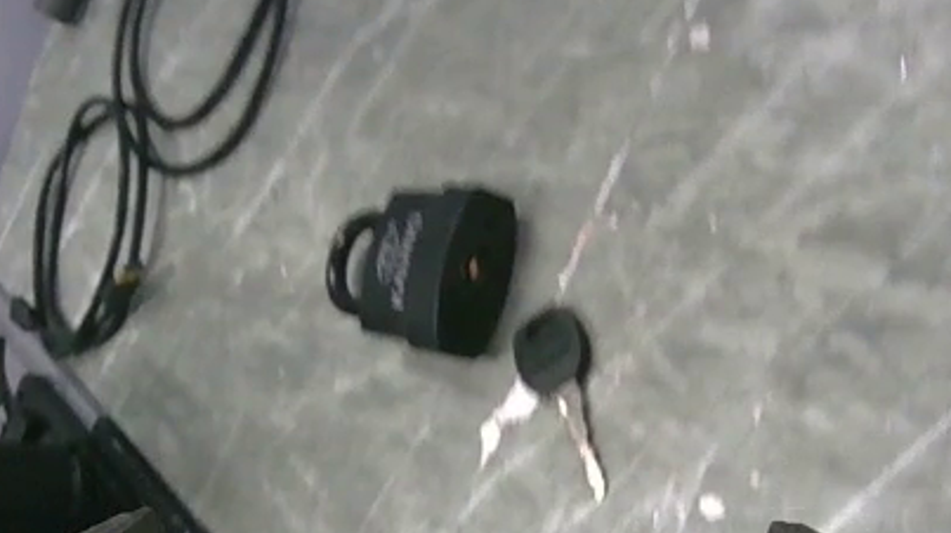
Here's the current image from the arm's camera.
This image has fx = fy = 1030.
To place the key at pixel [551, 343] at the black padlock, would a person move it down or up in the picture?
up

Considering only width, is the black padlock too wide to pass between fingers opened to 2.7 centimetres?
yes

